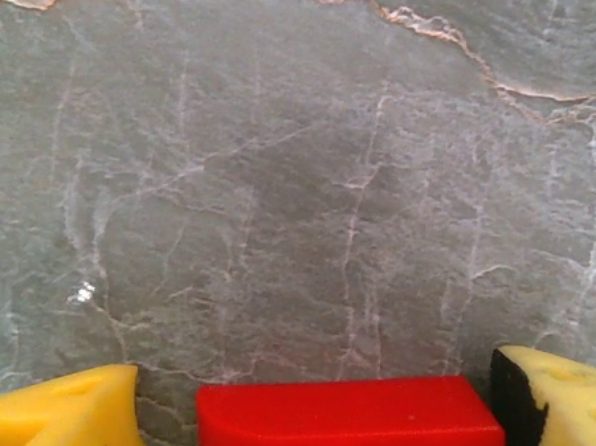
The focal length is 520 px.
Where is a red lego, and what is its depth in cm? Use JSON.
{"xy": [348, 436], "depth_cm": 7.3}
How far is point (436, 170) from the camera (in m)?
0.091
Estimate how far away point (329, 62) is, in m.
0.090
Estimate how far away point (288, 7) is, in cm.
9.0
